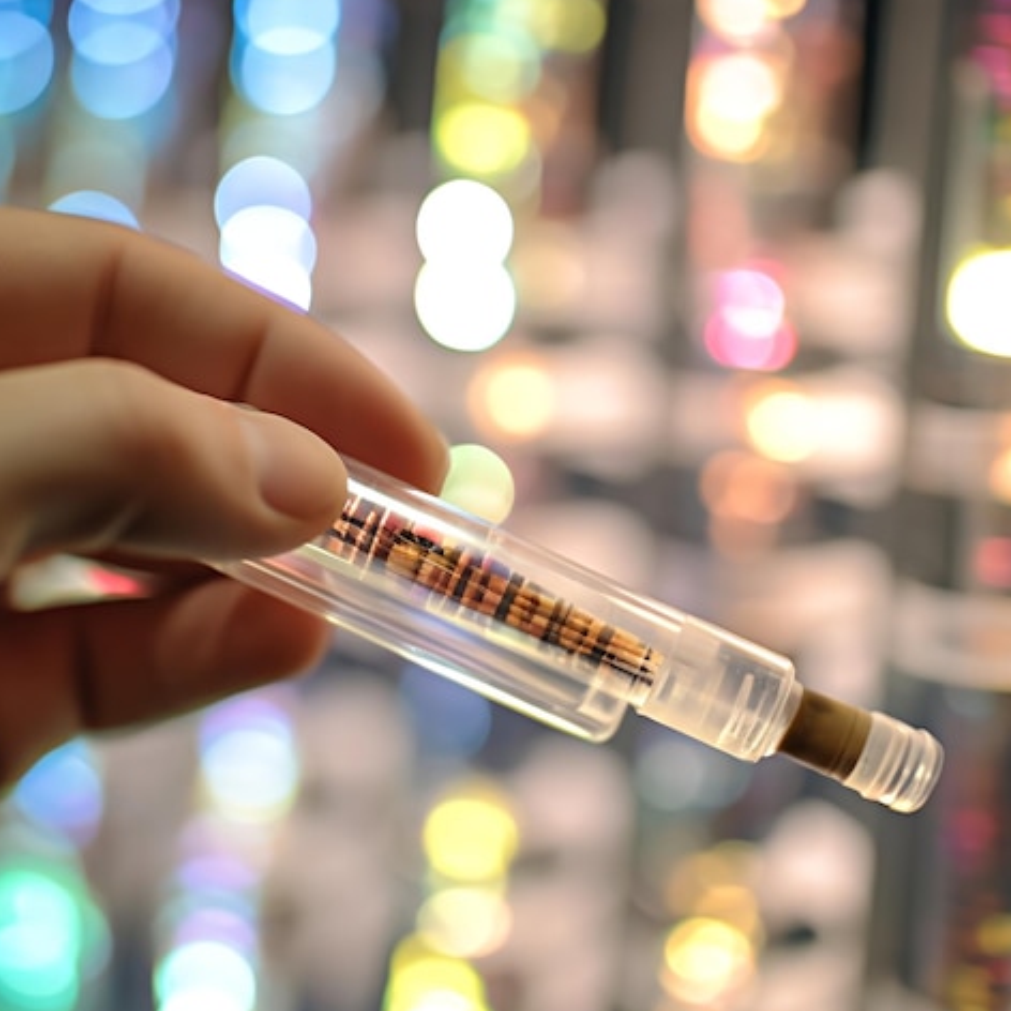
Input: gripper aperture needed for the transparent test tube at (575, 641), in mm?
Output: 18 millimetres
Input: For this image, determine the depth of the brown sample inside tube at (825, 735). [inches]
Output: 9.3 inches
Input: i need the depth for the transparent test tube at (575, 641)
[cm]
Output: 24.3 centimetres
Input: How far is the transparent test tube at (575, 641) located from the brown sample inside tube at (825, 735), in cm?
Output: 3.0 centimetres
